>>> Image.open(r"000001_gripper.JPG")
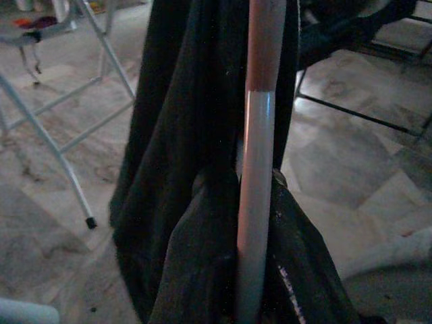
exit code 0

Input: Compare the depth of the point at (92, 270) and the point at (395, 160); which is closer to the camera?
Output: The point at (92, 270).
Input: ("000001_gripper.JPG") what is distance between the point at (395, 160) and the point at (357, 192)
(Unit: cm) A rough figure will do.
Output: 31 centimetres.
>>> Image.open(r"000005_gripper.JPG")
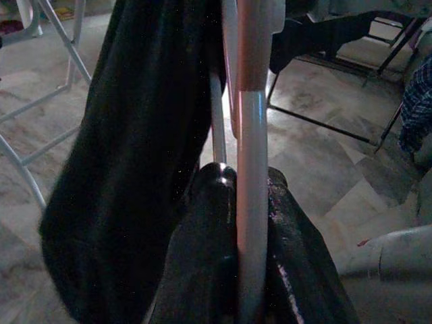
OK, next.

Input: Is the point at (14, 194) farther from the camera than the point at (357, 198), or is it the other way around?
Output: The point at (357, 198).
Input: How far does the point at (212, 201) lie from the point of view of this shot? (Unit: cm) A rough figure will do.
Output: 7 centimetres.
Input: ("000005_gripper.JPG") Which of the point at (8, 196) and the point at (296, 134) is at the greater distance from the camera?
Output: The point at (296, 134).
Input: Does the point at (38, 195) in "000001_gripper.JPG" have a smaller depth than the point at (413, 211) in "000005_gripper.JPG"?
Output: Yes.
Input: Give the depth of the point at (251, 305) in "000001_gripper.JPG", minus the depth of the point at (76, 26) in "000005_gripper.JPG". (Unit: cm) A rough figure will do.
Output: -76 centimetres.
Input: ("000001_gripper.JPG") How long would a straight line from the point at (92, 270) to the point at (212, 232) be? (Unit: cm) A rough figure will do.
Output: 84 centimetres.
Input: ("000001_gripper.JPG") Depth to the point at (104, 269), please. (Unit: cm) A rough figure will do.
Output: 77 centimetres.
